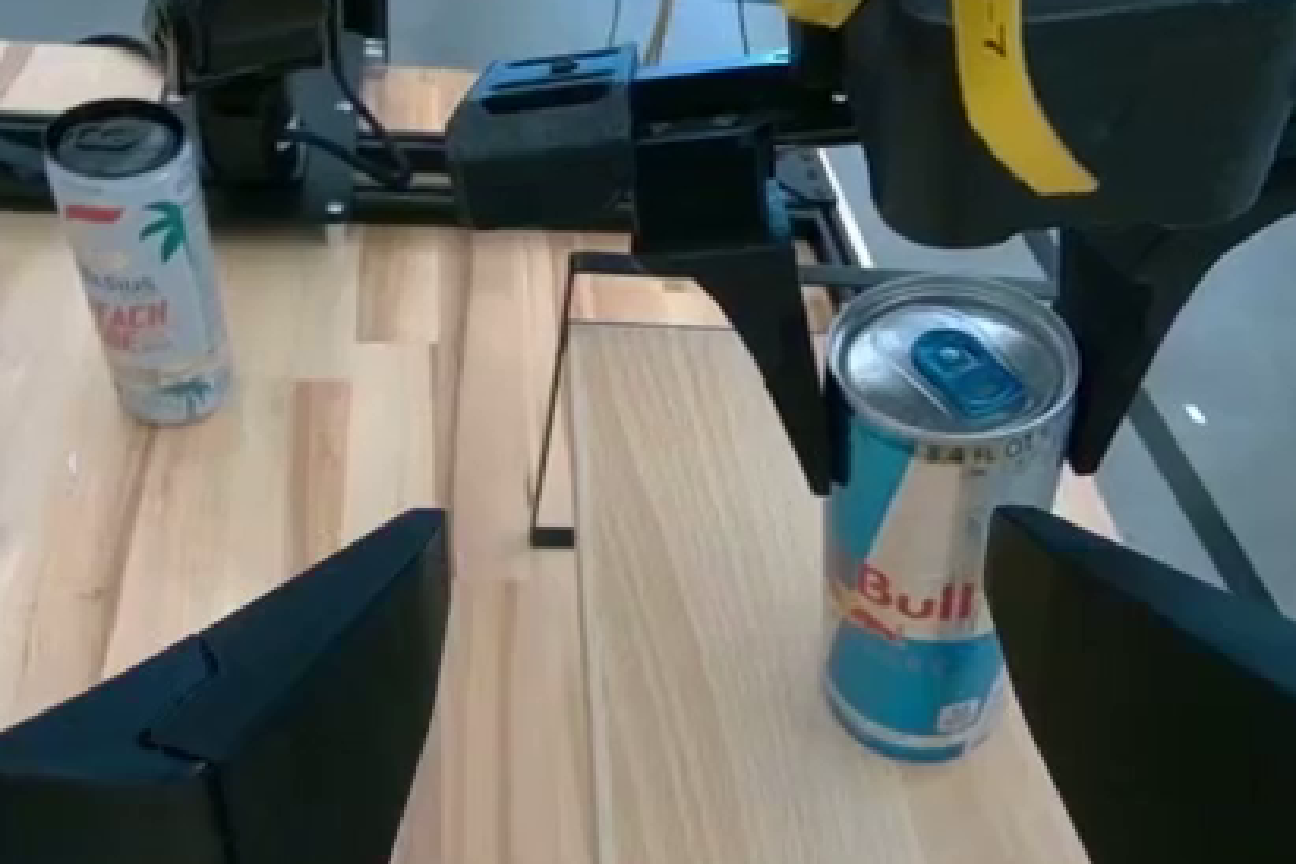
Would the blue-tab can seen at column 953, row 351 lead if the white can seen at column 121, row 146 and the blue-tab can seen at column 953, row 351 got reeled in toward the camera together?
yes
Assuming the blue-tab can seen at column 953, row 351 and the white can seen at column 121, row 146 were identical in real size, which would cover more pixels, the white can seen at column 121, row 146 or the blue-tab can seen at column 953, row 351?
the blue-tab can
Scanning the picture left to right like English text, which would you reach first, the blue-tab can seen at column 953, row 351 or the white can seen at column 121, row 146?
the white can
If this photo were placed immediately to the left of another photo, would the blue-tab can seen at column 953, row 351 be closer to the join than to this photo's outer edge?
yes
